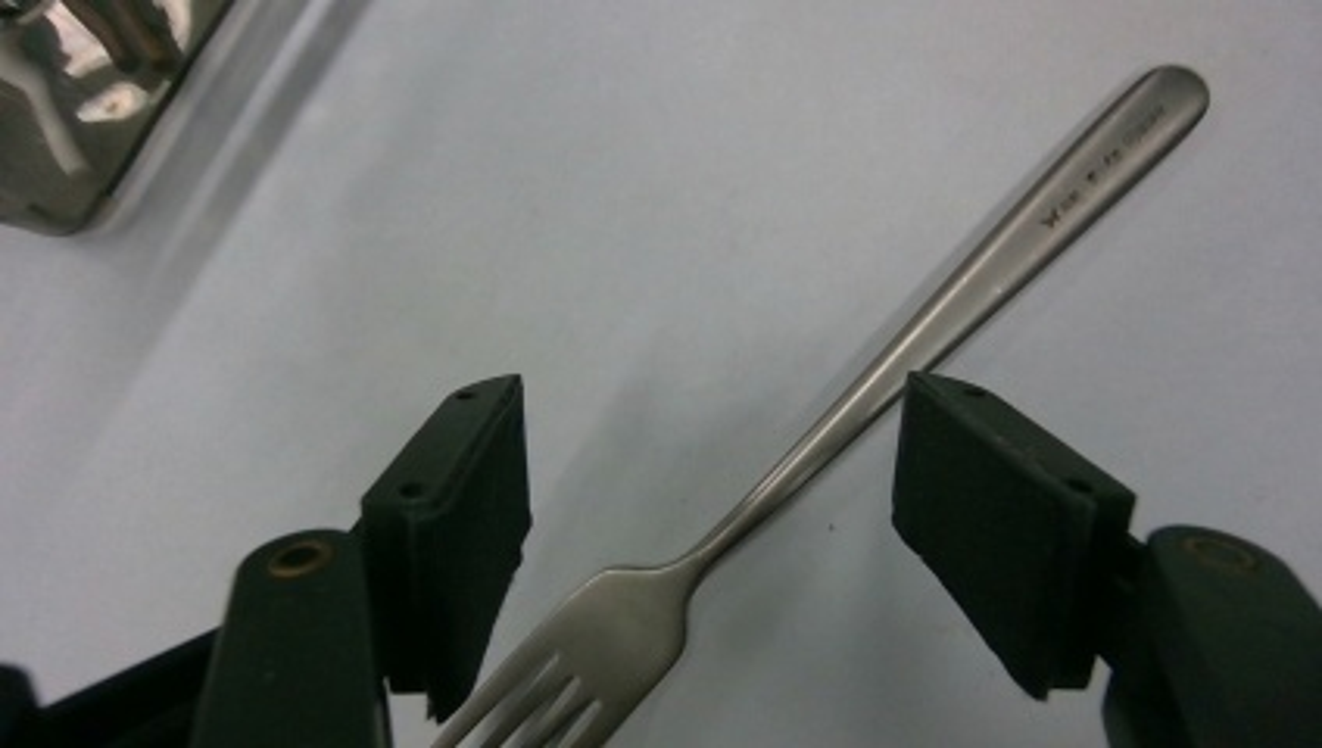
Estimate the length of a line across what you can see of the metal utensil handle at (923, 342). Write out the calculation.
True size ≈ 12.5 cm
Edges: (700, 566), (1192, 75)
Size in the image = √((1192 - 700)² + (566 - 75)²) = 695 px
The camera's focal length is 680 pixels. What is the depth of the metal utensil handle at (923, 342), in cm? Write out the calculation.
Distance from the camera = focal length · true size / size in the image = 680 · 12.5 / 695 = 12.2 cm
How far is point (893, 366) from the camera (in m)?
0.124
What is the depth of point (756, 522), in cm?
12.5
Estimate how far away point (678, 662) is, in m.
0.126
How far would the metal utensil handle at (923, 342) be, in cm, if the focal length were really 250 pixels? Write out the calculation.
Distance from the camera = focal length · true size / size in the image = 250 · 12.5 / 695 = 4.5 cm
